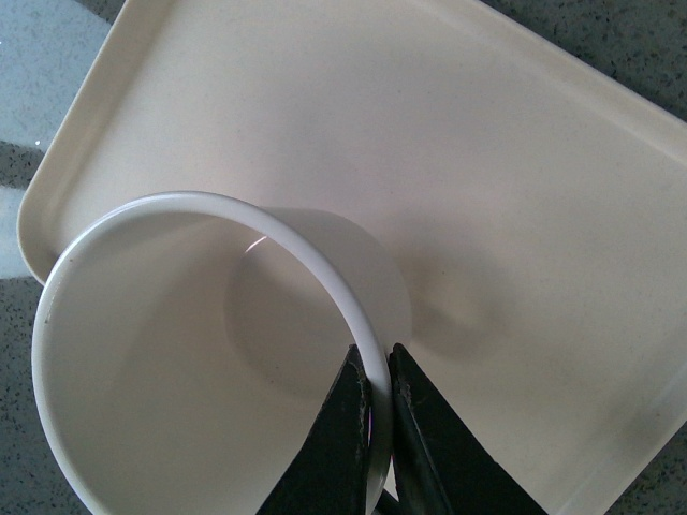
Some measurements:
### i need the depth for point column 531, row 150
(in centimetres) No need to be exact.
Depth: 18 centimetres.

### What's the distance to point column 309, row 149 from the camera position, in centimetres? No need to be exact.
Its depth is about 19 centimetres.

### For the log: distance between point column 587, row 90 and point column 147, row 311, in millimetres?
Around 188 millimetres, point to point.

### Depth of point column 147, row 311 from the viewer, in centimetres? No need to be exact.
The depth is 14 centimetres.

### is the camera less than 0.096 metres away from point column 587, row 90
no

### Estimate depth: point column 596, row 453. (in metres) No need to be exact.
About 0.18 metres from the camera.

